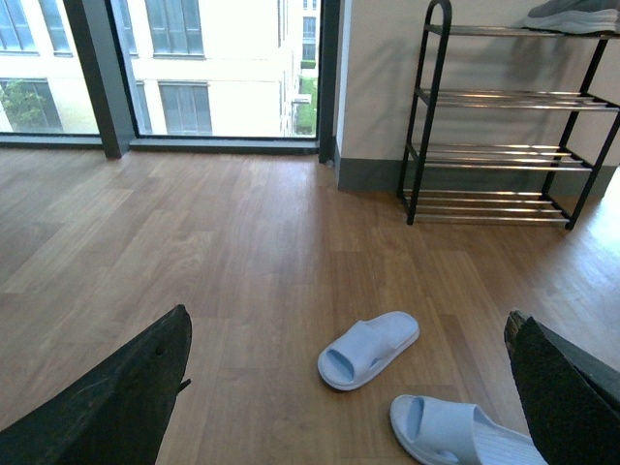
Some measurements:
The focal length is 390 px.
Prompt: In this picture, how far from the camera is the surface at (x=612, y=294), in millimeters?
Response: It's roughly 872 millimeters from the lens.

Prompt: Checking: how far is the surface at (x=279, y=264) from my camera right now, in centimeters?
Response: The depth is 96.1 centimeters.

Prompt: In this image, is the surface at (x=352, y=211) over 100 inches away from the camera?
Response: no

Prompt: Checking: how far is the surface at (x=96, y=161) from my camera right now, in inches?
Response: Its depth is about 61.5 inches.

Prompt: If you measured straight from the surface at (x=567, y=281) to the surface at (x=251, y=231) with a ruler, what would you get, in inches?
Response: 31.8 inches

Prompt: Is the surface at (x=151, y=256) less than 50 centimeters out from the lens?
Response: no

